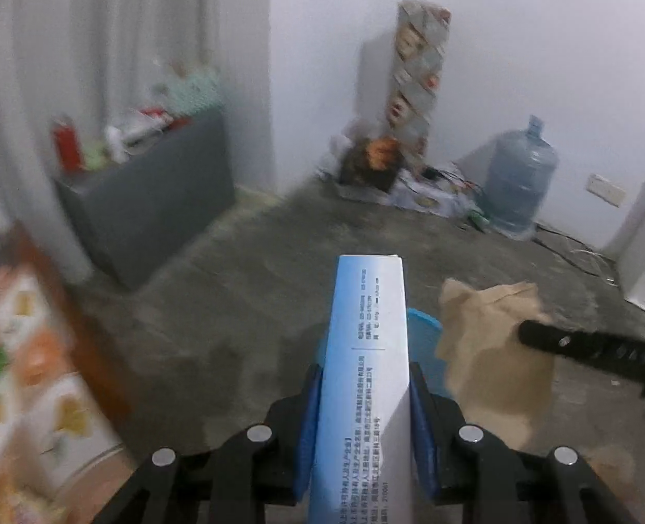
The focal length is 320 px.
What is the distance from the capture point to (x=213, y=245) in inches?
42.31

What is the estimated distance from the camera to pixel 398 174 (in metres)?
1.121

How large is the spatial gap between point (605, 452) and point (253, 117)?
1.565 meters

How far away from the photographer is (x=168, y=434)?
601 millimetres

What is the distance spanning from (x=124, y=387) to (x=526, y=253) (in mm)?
1412

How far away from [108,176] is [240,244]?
51.3cm

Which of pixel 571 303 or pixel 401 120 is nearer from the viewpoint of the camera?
pixel 571 303

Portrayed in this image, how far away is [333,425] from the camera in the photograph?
9.1 cm

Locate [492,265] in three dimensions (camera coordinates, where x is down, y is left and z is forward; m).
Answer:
(0.002, -0.585, 0.998)

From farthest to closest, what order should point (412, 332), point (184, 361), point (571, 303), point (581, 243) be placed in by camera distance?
point (581, 243), point (571, 303), point (184, 361), point (412, 332)

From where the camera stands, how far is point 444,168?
126.3 centimetres

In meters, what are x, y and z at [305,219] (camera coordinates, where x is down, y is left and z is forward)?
(-0.157, 0.062, 1.170)

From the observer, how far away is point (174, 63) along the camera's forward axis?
0.818 m

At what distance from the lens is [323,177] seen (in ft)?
4.601

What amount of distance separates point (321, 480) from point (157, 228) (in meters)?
1.014

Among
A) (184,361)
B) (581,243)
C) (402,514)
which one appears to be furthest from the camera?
(581,243)

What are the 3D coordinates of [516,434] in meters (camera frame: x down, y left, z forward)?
(0.120, -0.136, 0.172)

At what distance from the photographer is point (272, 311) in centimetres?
86.2

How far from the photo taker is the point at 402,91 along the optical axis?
108.3 centimetres

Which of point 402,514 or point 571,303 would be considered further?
point 571,303

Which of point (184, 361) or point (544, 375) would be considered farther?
point (184, 361)

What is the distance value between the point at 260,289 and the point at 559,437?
928 millimetres

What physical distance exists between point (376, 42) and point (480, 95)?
54.0 cm
